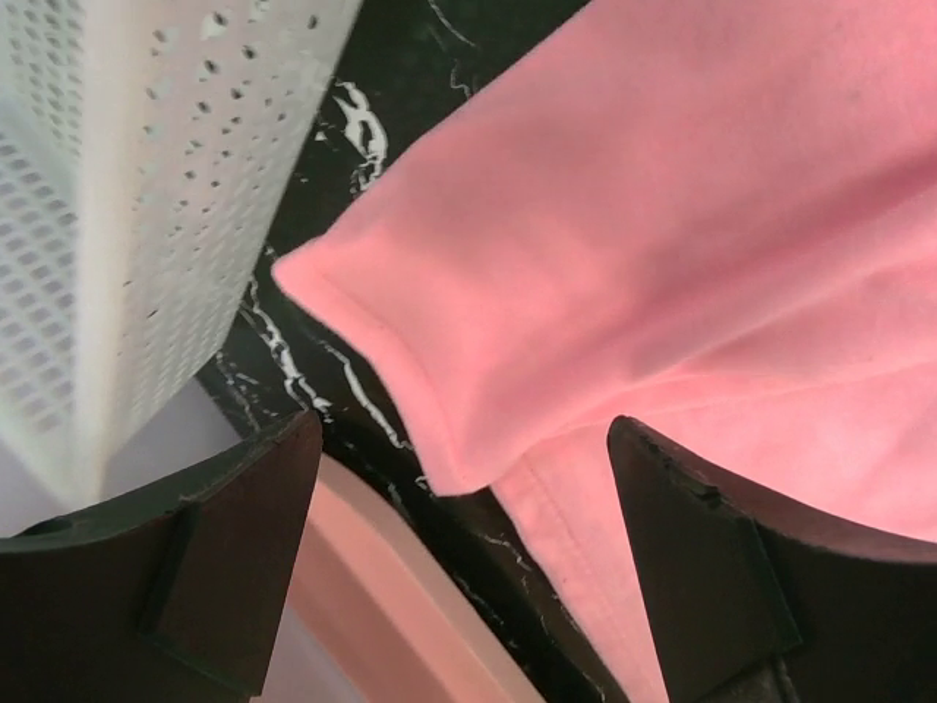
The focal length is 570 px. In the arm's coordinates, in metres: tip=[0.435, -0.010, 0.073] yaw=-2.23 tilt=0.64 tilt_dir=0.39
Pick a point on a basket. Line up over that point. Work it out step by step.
Basket: at (114, 169)
Where the gripper would land: (560, 338)
Gap right in the picture: about -0.061 m
Gap up in the picture: about 0.066 m
Picture right, in the arm's axes = (cos(yaw), sin(yaw)) = (cos(-2.23), sin(-2.23)) = (-0.612, -0.790)
Picture up, in the arm's axes = (-sin(yaw), cos(yaw)) = (0.790, -0.612)
Move = gap right * picture right + gap up * picture up = -0.061 * (-0.612, -0.790) + 0.066 * (0.790, -0.612) = (0.089, 0.008) m
New position = tip + move = (0.435, -0.010) + (0.089, 0.008) = (0.524, -0.002) m
Length of the move = sqrt(0.089^2 + 0.008^2) = 0.089 m
Already lined up (within 0.02 m)? 0.089 >= 0.02, so no
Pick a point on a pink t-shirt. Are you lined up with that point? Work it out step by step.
Pink t-shirt: at (671, 227)
Where the gripper would land: (560, 338)
Gap right in the picture: about 0.028 m
Gap up in the picture: about 0.043 m
Picture right, in the arm's axes = (cos(yaw), sin(yaw)) = (cos(-2.23), sin(-2.23)) = (-0.612, -0.790)
Picture up, in the arm's axes = (-sin(yaw), cos(yaw)) = (0.790, -0.612)
Move = gap right * picture right + gap up * picture up = 0.028 * (-0.612, -0.790) + 0.043 * (0.790, -0.612) = (0.017, -0.048) m
New position = tip + move = (0.435, -0.010) + (0.017, -0.048) = (0.452, -0.058) m
Length of the move = sqrt(0.017^2 + (-0.048)^2) = 0.051 m
Lined up (within 0.02 m)? 0.051 >= 0.02, so no
